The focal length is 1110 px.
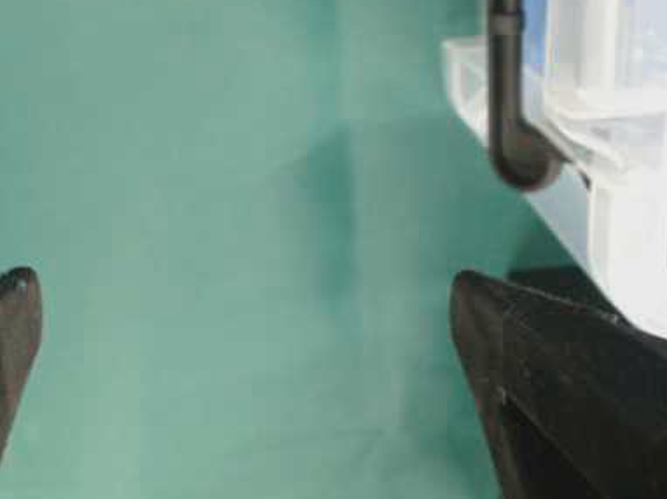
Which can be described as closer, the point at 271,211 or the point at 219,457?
the point at 271,211

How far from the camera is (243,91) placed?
0.40 metres

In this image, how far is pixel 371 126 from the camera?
0.41 meters

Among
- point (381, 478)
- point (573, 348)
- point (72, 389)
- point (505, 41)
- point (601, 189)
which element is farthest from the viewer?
point (381, 478)

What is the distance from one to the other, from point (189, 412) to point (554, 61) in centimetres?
24.5

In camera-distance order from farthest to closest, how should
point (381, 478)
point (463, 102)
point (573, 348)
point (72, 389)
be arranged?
1. point (381, 478)
2. point (72, 389)
3. point (463, 102)
4. point (573, 348)

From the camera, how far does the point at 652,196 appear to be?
0.26 meters

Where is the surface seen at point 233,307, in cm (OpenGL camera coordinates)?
(-3.9, -2.3, -43.1)

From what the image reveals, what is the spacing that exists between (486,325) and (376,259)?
0.29 m

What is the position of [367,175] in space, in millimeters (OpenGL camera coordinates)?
(13, 28, -420)

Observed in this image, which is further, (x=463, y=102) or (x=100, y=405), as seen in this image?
(x=100, y=405)

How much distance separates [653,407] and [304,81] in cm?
30.7

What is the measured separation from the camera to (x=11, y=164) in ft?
1.29

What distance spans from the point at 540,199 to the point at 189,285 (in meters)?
0.15

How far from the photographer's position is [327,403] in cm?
45.6

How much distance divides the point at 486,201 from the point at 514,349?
0.30 meters

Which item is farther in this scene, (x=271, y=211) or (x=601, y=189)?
(x=271, y=211)

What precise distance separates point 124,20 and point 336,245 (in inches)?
4.61

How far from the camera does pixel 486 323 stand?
0.470 feet

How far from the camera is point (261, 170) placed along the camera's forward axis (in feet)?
1.35

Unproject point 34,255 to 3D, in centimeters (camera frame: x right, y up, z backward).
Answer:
(-11.2, -0.2, -40.8)

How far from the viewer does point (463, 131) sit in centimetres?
41.9

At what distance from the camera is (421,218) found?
431 millimetres
